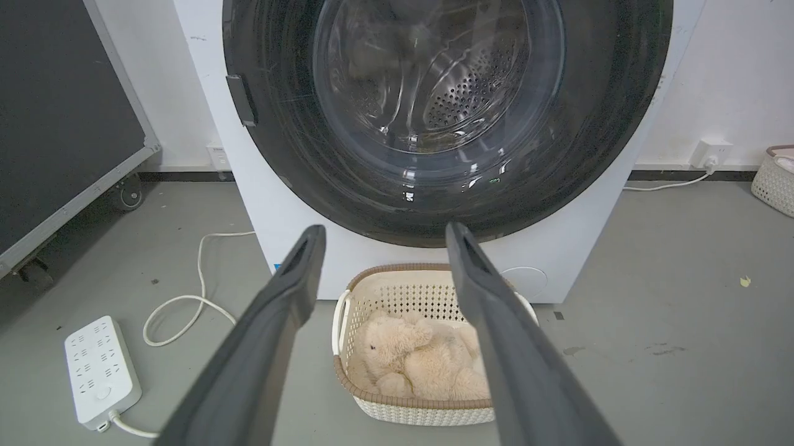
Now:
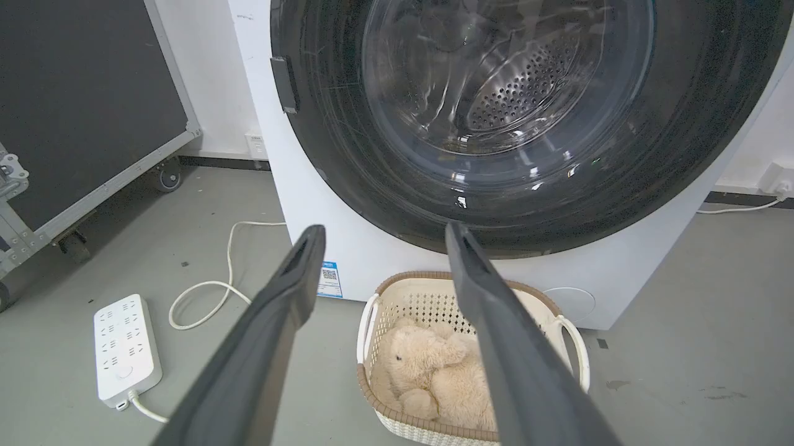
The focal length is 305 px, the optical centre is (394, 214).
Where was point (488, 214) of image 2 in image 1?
[441, 207]
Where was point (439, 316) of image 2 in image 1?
[410, 306]
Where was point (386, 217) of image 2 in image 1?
[349, 216]
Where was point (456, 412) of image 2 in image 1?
[429, 389]
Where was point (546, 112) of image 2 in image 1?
[489, 111]
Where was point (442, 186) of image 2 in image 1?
[397, 183]
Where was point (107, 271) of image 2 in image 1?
[73, 295]
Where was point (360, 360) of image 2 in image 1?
[335, 352]
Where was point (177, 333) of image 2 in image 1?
[153, 350]
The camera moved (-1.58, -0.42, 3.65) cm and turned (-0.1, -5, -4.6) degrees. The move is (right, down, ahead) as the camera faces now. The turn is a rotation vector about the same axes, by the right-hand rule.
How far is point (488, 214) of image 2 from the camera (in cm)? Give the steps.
In image 1: (441, 207)
Lens distortion: small
With the camera's turn undone = (441, 207) rotated by (0.1, 5, 4.6) degrees = (469, 211)
Shift in x = 469 - 488 = -19 px
Pixels from centre = 469 - 394 = 75 px
Depth = (focal length * move right - pixels from centre * move ahead) / shift = (305 * (-1.58) - 75 * 3.65) / (-19) = (-481.9 - 273.75) / (-19) = -755.65 / (-19) = 39.8 cm
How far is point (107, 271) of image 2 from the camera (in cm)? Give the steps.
In image 1: (73, 295)
Lens distortion: too large to triangulate
Depth: about 77.1 cm
